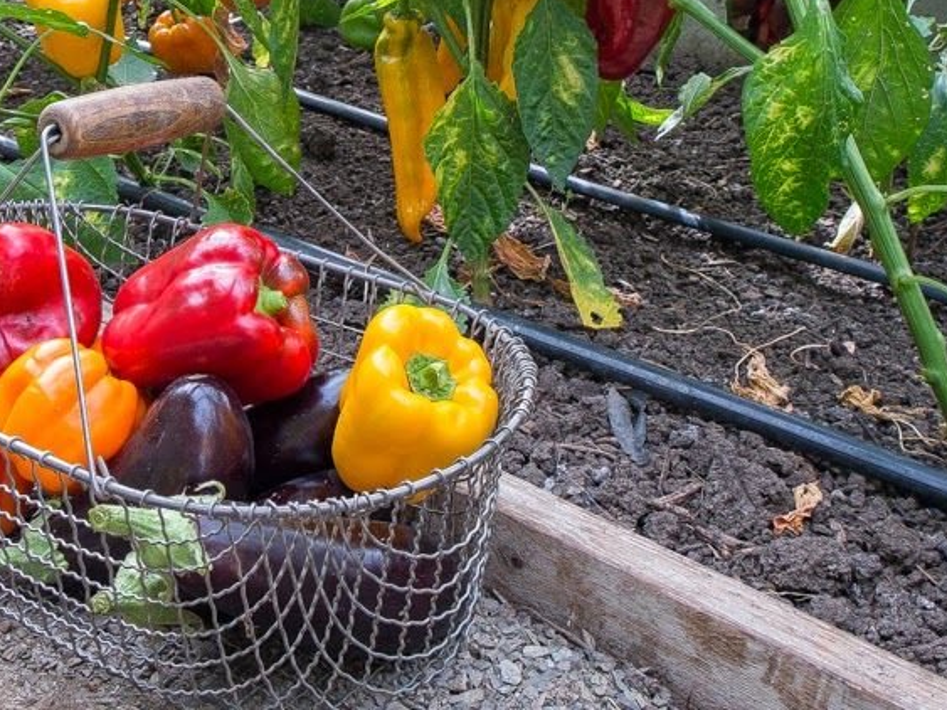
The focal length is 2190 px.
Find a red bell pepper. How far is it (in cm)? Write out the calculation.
Position in the image: (216, 317)
Endpoints: (106, 322), (310, 313)
Size in pixels = sqrt((310 - 106)^2 + (322 - 313)^2) = 204 px
Real size: about 10.7 cm
Distance from the camera = focal length * real size / size in pixels = 2190 * 10.7 / 204 = 114.9 cm
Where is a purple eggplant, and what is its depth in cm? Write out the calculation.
Position in the image: (167, 466)
Endpoints: (68, 562), (238, 397)
Size in pixels = sqrt((238 - 68)^2 + (562 - 397)^2) = 237 px
Real size: about 11.8 cm
Distance from the camera = focal length * real size / size in pixels = 2190 * 11.8 / 237 = 109.0 cm
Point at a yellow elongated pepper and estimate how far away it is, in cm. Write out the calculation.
Position in the image: (409, 113)
Endpoints: (402, 15), (416, 241)
Size in pixels = sqrt((416 - 402)^2 + (241 - 15)^2) = 226 px
Real size: about 14.5 cm
Distance from the camera = focal length * real size / size in pixels = 2190 * 14.5 / 226 = 140.5 cm
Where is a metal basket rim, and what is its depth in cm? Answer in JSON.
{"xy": [110, 483], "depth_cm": 99.5}
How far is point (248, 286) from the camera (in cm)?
114.9
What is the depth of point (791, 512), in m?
1.195
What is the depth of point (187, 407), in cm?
109.5
